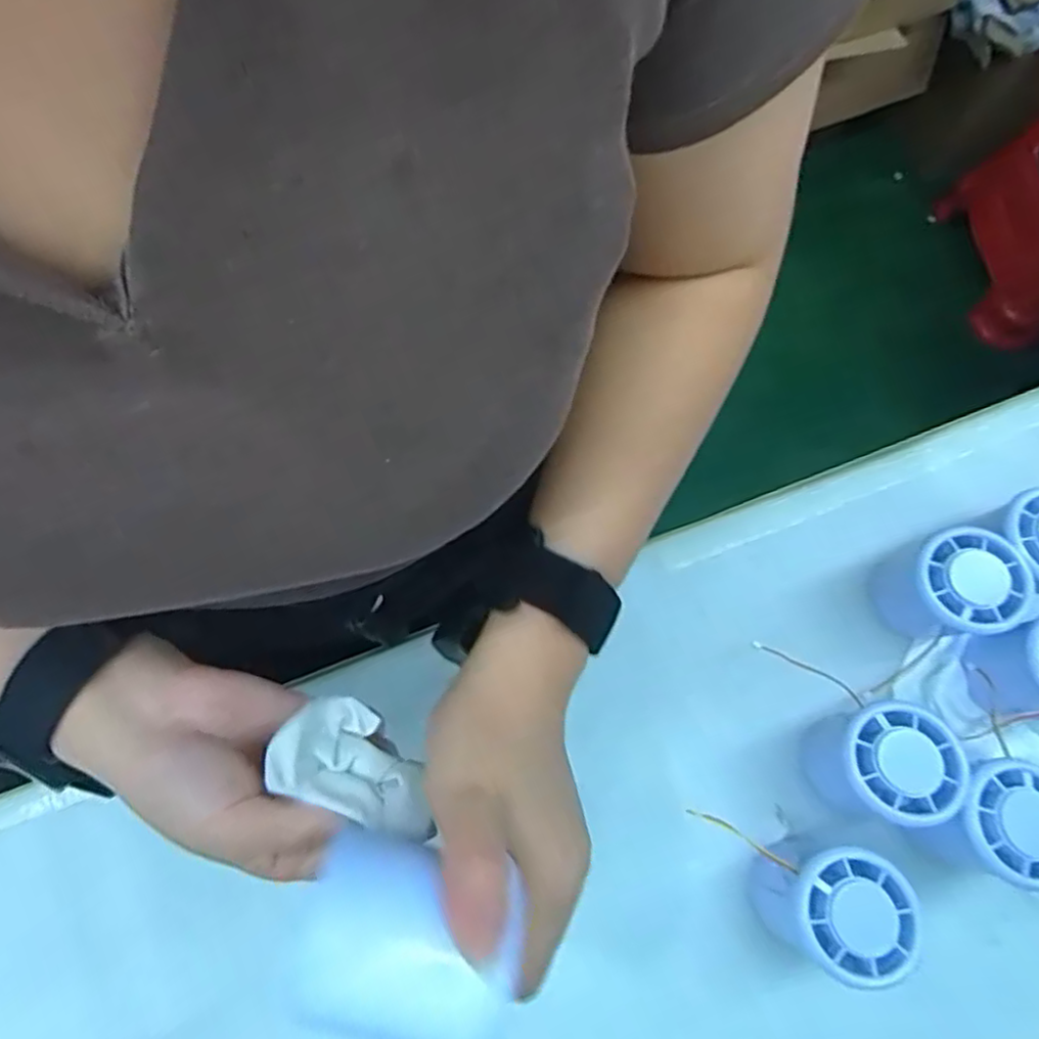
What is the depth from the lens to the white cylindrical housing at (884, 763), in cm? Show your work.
Opposite edges: (800, 763), (969, 763)
Real size parallel to the image plane ≈ 8.7 cm
Size in the image = 969 - 800 = 169 px
Focal length ≈ 680 px
Depth = focal length · real size / size in the image = 680 · 8.7 / 169 = 35.0 cm
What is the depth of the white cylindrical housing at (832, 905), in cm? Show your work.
Opposite edges: (756, 854), (913, 967)
Real size parallel to the image plane ≈ 9.4 cm
Size in the image = √((913 - 756)² + (967 - 854)²) = 193 px
Depth = focal length · real size / size in the image = 680 · 9.4 / 193 = 33.1 cm
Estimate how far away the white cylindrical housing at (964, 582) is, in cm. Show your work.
Opposite edges: (871, 584), (1036, 584)
Real size parallel to the image plane ≈ 9.2 cm
Size in the image = 1036 - 871 = 165 px
Depth = focal length · real size / size in the image = 680 · 9.2 / 165 = 37.9 cm
